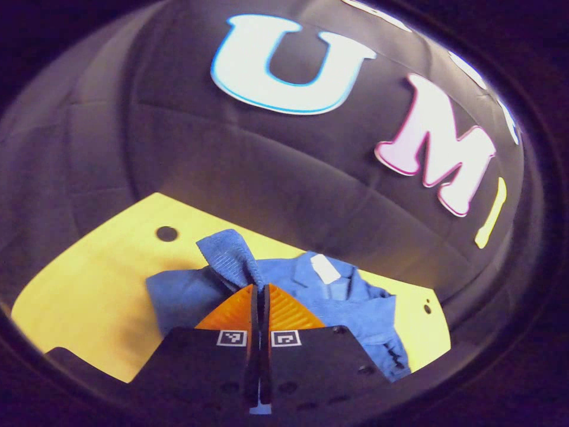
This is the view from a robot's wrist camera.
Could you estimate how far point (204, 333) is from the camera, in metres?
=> 0.069 m
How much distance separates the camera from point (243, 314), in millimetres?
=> 100 mm
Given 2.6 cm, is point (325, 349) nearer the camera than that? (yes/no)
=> No
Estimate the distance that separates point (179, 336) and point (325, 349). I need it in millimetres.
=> 69 mm
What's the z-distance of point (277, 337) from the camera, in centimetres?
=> 7.2 cm
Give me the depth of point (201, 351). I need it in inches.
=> 2.2 in
